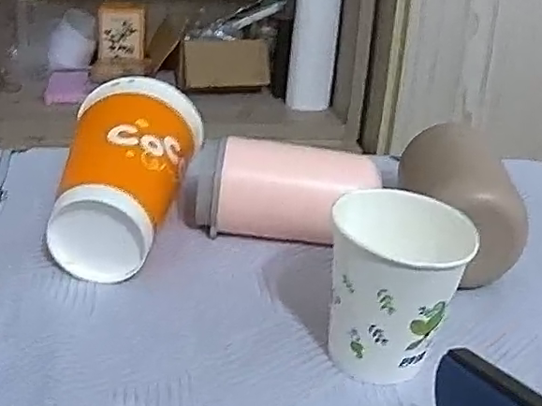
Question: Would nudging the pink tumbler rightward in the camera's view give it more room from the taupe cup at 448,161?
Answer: no

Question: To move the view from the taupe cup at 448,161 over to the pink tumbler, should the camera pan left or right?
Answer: left

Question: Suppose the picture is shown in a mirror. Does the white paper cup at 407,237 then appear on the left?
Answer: yes

